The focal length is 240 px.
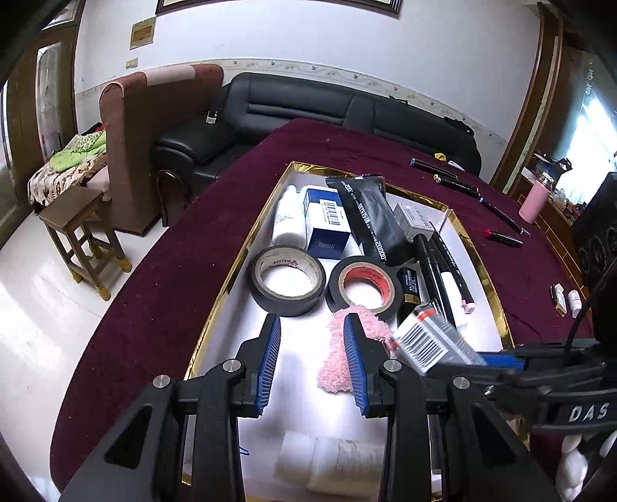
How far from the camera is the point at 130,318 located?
135mm

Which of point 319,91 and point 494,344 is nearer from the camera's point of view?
point 494,344

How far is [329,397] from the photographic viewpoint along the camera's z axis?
0.13m

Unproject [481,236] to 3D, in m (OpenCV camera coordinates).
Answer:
(0.310, -0.045, 0.343)

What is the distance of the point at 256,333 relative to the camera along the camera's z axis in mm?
155

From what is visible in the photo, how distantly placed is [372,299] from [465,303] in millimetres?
103

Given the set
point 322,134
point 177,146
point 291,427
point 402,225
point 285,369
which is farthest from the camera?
point 177,146

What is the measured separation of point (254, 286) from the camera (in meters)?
0.16

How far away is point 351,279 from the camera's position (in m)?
0.20

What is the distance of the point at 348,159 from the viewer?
0.42 meters

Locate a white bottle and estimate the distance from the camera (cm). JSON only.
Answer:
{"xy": [331, 462], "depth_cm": 8.0}

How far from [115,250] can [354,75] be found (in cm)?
179.3

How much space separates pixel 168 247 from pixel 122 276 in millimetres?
1074

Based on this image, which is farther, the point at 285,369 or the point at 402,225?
the point at 402,225

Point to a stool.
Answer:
(81, 227)

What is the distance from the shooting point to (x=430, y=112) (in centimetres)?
132.0

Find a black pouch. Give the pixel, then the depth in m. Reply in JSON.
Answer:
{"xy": [370, 221], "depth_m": 0.221}

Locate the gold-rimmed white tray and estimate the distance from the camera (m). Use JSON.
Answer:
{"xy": [232, 278], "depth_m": 0.141}

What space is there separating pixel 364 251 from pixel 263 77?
61.75 inches

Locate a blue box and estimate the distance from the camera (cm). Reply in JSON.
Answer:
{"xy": [325, 224], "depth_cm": 20.0}

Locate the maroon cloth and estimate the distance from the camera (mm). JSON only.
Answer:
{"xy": [154, 293], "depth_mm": 155}

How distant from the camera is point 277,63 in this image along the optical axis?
1225 mm

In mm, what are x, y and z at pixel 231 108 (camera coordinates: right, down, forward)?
(-497, -972, 1214)
